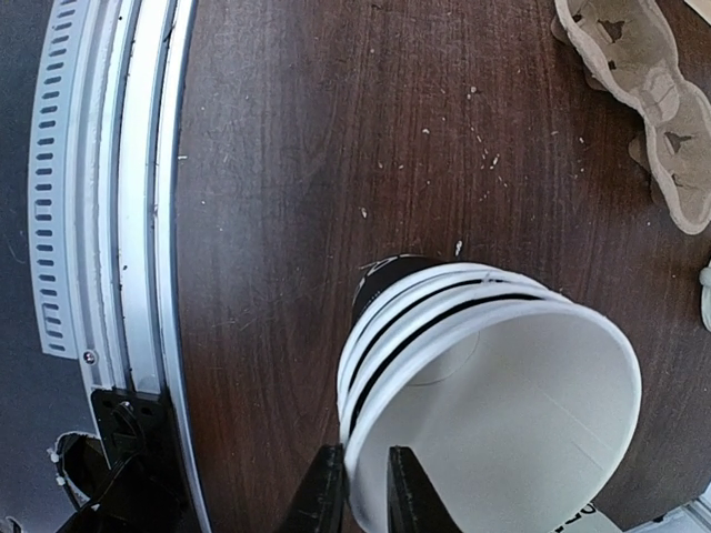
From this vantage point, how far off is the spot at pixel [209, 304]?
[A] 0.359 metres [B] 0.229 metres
[B] 0.229 metres
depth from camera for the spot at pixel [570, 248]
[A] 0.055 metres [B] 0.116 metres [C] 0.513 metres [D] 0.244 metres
[D] 0.244 metres
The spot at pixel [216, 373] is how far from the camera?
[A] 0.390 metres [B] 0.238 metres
[B] 0.238 metres
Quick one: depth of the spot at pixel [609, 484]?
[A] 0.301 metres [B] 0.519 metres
[A] 0.301 metres
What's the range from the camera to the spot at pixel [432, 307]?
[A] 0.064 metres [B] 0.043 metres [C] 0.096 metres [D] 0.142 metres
[C] 0.096 metres
